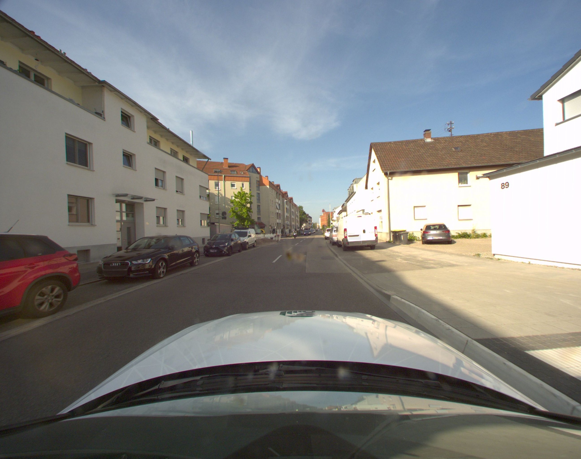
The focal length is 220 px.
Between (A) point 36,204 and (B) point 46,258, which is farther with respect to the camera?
(A) point 36,204

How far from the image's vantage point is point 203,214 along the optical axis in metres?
22.5

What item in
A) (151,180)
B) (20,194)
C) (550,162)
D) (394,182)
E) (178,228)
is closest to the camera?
(550,162)

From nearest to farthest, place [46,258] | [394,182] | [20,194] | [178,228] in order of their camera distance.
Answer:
[46,258] → [20,194] → [178,228] → [394,182]

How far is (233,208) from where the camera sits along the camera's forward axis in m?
39.3

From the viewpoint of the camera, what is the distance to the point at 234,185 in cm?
4464

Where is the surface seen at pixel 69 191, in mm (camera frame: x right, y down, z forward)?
(-10166, -1624, 9825)

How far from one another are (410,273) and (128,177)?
15.6 metres

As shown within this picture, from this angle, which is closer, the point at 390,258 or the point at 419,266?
the point at 419,266

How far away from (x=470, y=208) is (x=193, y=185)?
2451 centimetres

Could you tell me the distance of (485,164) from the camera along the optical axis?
17.5 metres

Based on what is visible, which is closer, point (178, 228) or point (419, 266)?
point (419, 266)

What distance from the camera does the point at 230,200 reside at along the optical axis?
4267 cm

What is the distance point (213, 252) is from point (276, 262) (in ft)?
16.7

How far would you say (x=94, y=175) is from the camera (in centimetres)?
1099

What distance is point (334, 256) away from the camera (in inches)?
478

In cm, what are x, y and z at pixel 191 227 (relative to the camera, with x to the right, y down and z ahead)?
(-942, -8, 1984)

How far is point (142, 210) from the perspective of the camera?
14.2 metres

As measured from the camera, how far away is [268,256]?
12.8 metres

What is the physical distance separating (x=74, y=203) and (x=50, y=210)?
3.75 ft

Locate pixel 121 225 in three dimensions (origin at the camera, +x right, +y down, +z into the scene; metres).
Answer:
(-10.52, -0.16, 13.23)

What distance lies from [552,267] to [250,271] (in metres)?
8.98

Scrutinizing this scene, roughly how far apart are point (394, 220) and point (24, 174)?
21891 mm
